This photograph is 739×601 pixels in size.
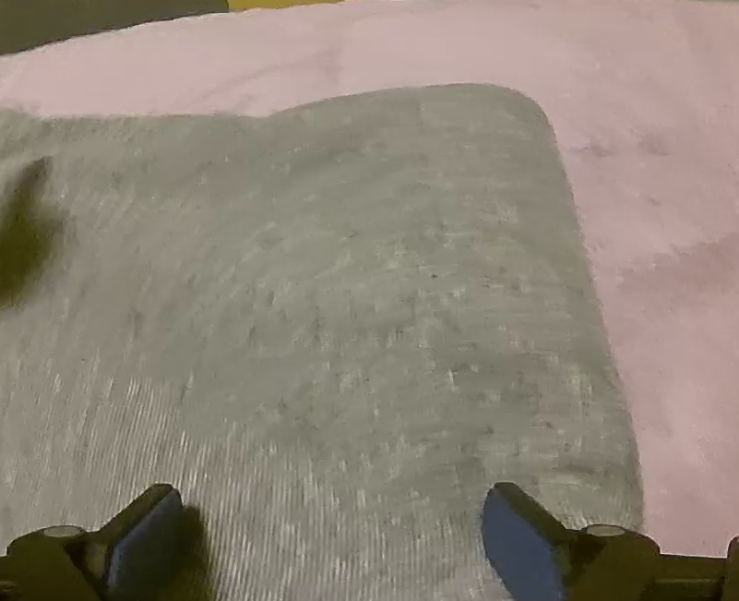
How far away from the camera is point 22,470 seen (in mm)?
168

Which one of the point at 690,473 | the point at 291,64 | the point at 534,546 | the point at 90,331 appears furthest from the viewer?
the point at 291,64

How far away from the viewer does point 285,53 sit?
0.379 m

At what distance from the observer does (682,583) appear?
0.264 feet

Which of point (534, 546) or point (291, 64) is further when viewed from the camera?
point (291, 64)

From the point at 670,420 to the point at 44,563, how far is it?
14.2cm

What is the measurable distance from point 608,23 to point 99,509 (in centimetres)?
37.4

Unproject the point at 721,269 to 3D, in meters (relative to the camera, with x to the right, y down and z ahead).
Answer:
(0.111, -0.011, 0.197)

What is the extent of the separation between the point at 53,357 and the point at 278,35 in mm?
280

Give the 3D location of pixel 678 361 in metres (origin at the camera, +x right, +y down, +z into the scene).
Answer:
(0.083, 0.015, 0.171)

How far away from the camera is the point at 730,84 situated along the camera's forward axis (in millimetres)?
300

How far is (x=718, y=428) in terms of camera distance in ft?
0.505

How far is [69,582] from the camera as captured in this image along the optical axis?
78mm

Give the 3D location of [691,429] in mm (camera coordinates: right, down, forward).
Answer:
(80, 31, 155)

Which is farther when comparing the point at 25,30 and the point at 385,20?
the point at 25,30

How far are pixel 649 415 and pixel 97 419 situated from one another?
146 mm

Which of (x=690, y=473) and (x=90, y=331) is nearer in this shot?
(x=690, y=473)

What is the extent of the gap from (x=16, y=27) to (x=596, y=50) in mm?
1154

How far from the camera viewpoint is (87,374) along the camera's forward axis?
19.0 centimetres

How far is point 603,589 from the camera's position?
0.079 meters

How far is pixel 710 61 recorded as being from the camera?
12.70 inches

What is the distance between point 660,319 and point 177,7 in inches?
43.88

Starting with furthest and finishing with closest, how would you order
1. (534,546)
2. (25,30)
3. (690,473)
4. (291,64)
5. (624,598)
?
1. (25,30)
2. (291,64)
3. (690,473)
4. (534,546)
5. (624,598)
